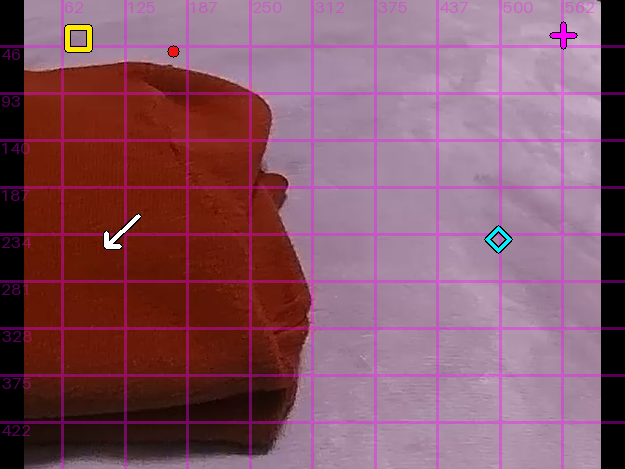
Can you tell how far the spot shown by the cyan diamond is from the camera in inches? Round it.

14 inches

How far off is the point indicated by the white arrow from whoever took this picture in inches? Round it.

9 inches

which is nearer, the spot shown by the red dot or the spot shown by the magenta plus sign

The spot shown by the red dot

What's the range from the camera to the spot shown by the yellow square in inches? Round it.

18 inches

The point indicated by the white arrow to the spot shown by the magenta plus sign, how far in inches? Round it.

22 inches

